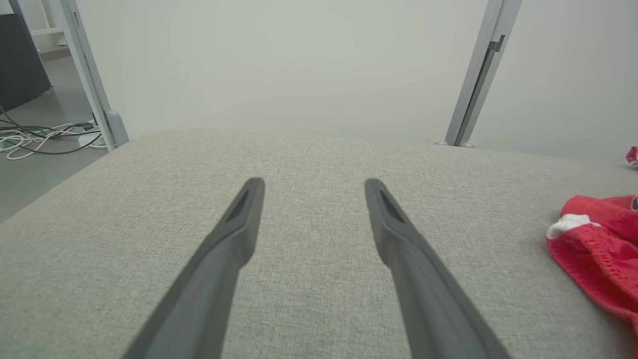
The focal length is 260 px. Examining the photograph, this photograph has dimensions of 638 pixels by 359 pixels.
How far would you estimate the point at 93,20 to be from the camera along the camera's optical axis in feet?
2.119

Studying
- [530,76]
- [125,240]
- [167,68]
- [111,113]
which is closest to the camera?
[125,240]

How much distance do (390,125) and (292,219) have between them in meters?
0.525

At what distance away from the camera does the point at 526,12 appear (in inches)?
20.28

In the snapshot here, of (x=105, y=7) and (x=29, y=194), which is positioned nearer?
(x=105, y=7)

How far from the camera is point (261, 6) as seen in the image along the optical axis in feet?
1.891

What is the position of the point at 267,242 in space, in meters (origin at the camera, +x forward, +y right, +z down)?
(0.226, -0.044, 0.053)

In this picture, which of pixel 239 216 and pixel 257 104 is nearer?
pixel 239 216

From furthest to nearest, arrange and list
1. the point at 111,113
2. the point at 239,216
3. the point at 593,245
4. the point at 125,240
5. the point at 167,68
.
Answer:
the point at 111,113 > the point at 167,68 > the point at 125,240 > the point at 593,245 > the point at 239,216

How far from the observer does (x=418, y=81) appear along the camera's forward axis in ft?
2.033

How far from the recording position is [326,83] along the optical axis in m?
0.653

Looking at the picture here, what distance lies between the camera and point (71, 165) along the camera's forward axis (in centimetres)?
108.1

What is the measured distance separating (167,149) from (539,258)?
1.453 feet

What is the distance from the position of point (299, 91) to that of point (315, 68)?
0.073m

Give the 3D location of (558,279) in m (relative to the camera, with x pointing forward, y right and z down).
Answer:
(0.199, 0.185, 0.078)

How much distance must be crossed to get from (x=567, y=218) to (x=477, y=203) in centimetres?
7.4

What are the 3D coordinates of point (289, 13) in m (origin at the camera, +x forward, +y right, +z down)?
(0.576, -0.067, -0.376)

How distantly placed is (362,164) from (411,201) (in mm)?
85

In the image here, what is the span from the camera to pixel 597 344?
16.2 centimetres

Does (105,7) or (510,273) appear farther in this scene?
(105,7)

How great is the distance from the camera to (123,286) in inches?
7.56

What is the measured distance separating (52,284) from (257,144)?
0.261 meters

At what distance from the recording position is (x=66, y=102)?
5.056 feet
